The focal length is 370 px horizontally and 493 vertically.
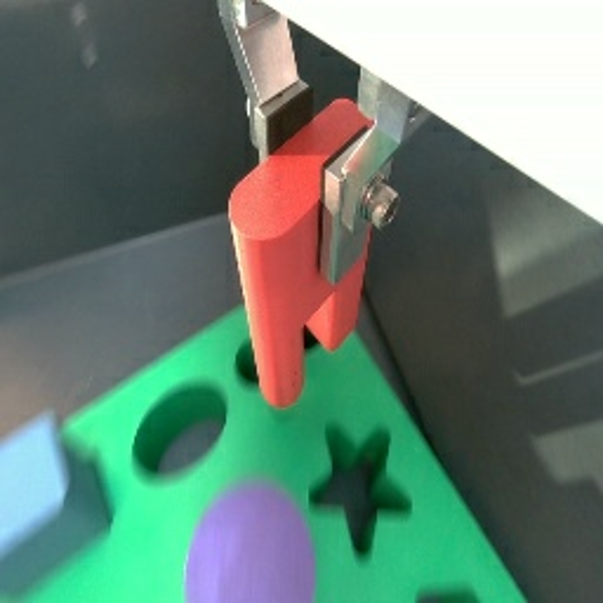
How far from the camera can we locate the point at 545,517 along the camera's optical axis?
210mm

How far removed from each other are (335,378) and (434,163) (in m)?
0.154

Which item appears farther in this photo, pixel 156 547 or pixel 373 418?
pixel 373 418

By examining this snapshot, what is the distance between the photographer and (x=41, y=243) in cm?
30.3

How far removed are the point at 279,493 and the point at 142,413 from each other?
0.340ft

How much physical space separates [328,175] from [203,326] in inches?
8.36

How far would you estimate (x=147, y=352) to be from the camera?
11.23 inches

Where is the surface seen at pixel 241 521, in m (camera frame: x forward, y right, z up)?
(0.147, -0.021, -0.066)

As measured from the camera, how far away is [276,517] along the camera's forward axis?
14.8cm

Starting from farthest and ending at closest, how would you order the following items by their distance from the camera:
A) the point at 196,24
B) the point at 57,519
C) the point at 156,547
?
the point at 196,24, the point at 156,547, the point at 57,519

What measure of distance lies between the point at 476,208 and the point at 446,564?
0.175 meters

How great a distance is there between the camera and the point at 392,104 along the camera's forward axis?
95mm

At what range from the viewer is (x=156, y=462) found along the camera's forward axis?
0.241 m

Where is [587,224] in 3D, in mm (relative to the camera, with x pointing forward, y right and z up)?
(215, 173, 34)

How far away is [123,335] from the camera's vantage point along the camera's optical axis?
290 millimetres

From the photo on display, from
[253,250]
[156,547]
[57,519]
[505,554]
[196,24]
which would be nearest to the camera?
[253,250]

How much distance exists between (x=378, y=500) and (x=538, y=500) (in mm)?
92

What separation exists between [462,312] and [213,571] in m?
0.203

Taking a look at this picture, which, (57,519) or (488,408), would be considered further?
(488,408)

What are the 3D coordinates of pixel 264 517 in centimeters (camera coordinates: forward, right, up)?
(14.8, -1.2, -6.5)

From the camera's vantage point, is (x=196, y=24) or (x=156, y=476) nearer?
(x=156, y=476)

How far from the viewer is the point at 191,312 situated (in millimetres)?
303

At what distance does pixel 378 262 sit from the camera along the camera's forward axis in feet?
1.019
